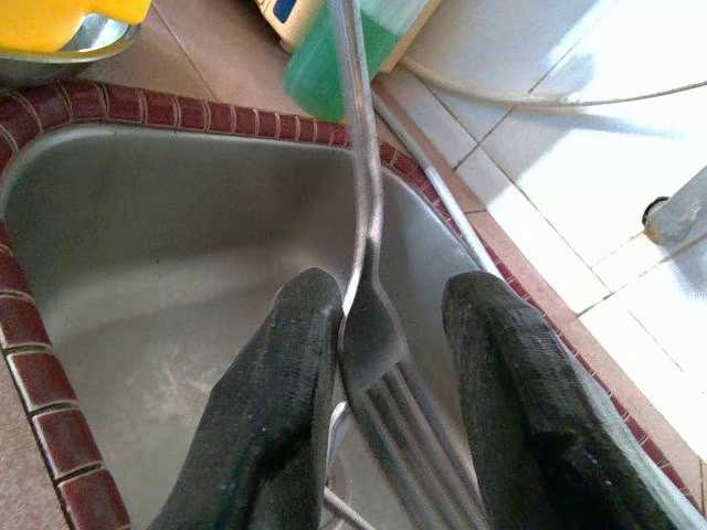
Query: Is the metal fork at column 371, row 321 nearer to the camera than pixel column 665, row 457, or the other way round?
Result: The metal fork at column 371, row 321
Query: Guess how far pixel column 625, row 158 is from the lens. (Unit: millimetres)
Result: 372 mm
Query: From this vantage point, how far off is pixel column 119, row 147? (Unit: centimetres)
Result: 22.5 cm
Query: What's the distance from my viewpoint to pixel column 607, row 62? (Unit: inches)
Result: 14.6 in
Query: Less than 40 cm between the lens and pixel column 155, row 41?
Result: Yes
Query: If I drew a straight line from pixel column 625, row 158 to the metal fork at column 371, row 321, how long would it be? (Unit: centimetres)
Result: 36.4 cm
